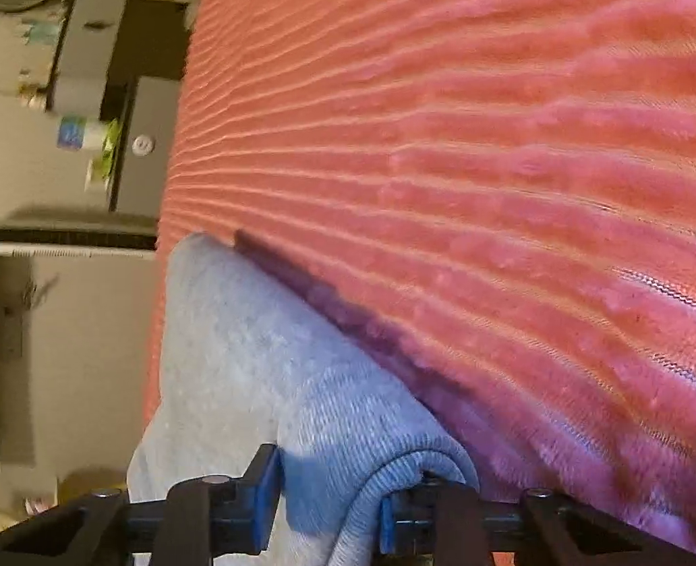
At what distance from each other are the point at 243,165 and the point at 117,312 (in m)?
1.90

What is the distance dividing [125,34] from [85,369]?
1.42 m

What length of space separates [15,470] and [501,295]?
8.312 feet

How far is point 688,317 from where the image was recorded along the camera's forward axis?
0.08 m

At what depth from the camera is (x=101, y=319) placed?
76.80 inches

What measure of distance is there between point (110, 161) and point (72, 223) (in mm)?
270

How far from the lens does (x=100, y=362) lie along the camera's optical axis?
1993 millimetres

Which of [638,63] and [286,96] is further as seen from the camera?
[286,96]

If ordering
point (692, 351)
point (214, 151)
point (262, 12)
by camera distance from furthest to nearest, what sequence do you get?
point (214, 151), point (262, 12), point (692, 351)

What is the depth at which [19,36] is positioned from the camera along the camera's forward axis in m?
1.42

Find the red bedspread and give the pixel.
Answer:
(551, 187)

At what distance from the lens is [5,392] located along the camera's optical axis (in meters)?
1.80

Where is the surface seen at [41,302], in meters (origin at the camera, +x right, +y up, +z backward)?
(-1.274, -0.051, -1.801)

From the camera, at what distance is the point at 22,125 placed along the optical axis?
152.8cm

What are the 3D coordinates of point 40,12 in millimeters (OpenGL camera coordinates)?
(-1118, 1064, -1412)

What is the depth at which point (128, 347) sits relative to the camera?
2.04 meters

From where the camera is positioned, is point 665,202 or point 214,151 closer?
point 665,202

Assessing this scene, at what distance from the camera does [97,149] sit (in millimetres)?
1654

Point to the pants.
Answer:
(242,355)
